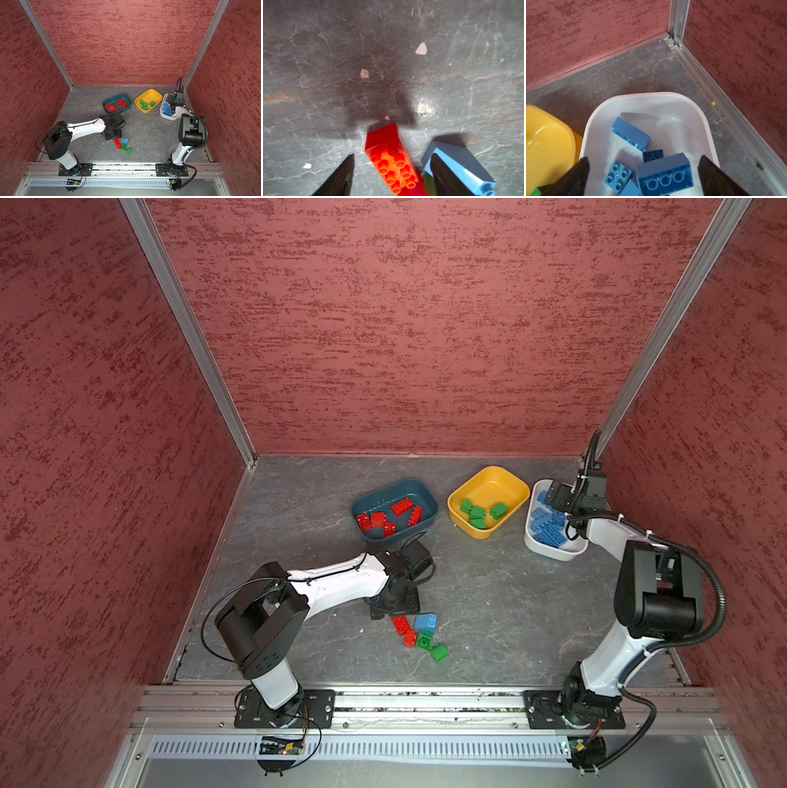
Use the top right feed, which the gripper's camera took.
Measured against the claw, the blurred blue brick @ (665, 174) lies right.
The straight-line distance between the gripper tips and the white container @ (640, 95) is 96 mm.
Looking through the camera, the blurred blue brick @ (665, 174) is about 123 mm away.
